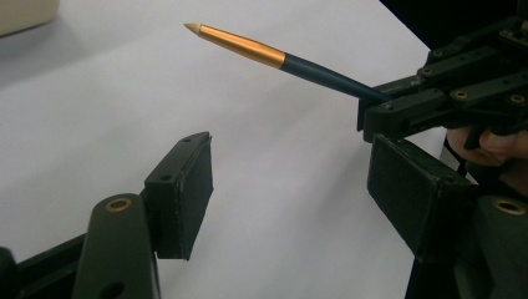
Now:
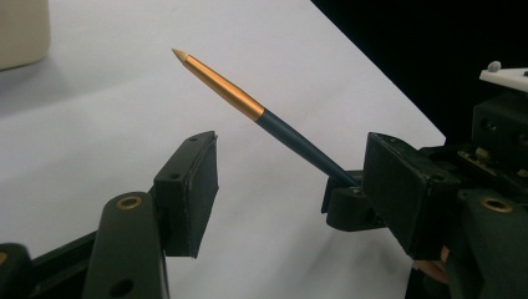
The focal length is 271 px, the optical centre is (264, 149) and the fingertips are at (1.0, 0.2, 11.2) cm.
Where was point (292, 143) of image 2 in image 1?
[318, 79]
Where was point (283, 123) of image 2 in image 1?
[307, 63]
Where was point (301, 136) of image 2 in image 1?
[329, 67]
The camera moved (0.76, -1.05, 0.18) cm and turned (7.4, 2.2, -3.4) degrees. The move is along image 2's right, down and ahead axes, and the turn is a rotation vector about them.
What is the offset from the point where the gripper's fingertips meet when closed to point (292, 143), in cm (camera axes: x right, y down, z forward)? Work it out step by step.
Same point in image 1: (318, 79)
Lens distortion: small
With the camera's turn undone = (318, 79) rotated by (-7.4, -2.2, 3.4) degrees = (309, 119)
Shift in y = 119 − 143 = -24 px
Pixels from centre = 119 − 149 = -30 px
Depth = (focal length × move down − pixels from centre × move ahead) ÷ shift = (271 × (-1.05) − (-30) × 0.18) ÷ (-24) = (-284.55 − (-5.4)) ÷ (-24) = -279.15 ÷ (-24) = 11.6 cm
Right of the camera = (x − centre x) × depth ÷ focal length = (292 − 264) × 11.6 ÷ 271 = 1.2 cm
Down from the camera = (y − centre y) × depth ÷ focal length = (143 − 149) × 11.6 ÷ 271 = -0.3 cm
Offset = (right, down, depth) − fingertips = (1.2, -0.3, 11.6) − (1.0, 0.2, 11.2) = (0.2, -0.5, 0.4) cm
Between the fingers? maybe
